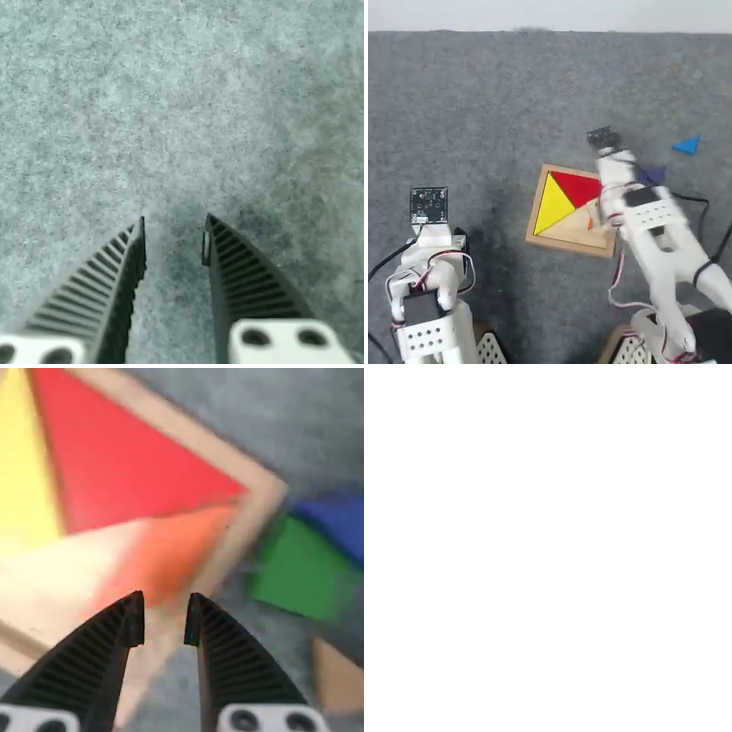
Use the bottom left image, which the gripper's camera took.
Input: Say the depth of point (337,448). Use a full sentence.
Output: From where the picture was taken, point (337,448) is about 0.141 m away.
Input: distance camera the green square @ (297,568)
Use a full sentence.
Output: The range from the camera to the green square @ (297,568) is 0.141 m.
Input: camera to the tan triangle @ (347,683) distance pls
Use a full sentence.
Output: The scene depth at the tan triangle @ (347,683) is 0.146 m.
